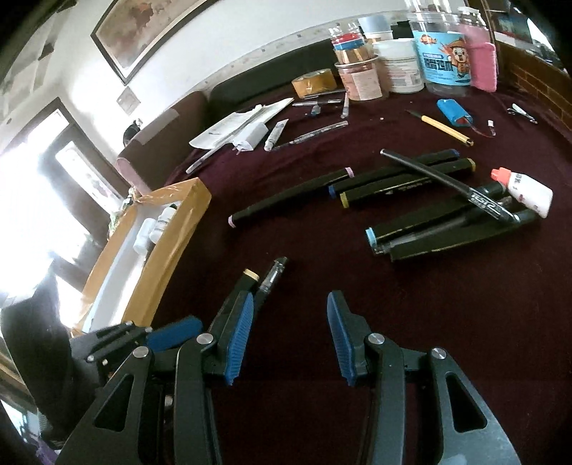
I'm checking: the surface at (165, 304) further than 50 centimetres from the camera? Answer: No
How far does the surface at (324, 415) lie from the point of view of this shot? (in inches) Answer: 4.1 inches
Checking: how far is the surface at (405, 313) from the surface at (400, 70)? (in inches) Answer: 15.7 inches
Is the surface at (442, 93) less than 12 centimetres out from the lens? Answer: No
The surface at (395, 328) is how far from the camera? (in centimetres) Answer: 12.2 centimetres
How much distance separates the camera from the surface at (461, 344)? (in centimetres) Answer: 9.3 centimetres
